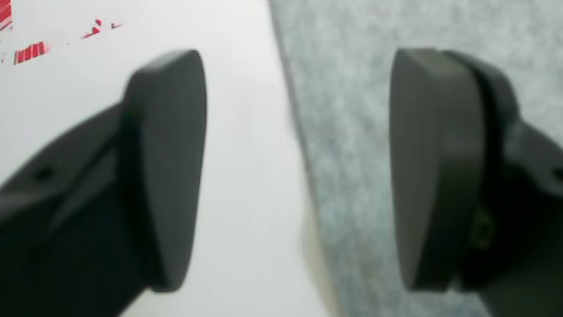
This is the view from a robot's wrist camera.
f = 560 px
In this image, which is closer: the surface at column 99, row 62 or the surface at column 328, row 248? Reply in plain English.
The closer one is the surface at column 328, row 248.
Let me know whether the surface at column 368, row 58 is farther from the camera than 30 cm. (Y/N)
N
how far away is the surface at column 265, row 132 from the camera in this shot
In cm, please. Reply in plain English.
It's about 24.7 cm away.
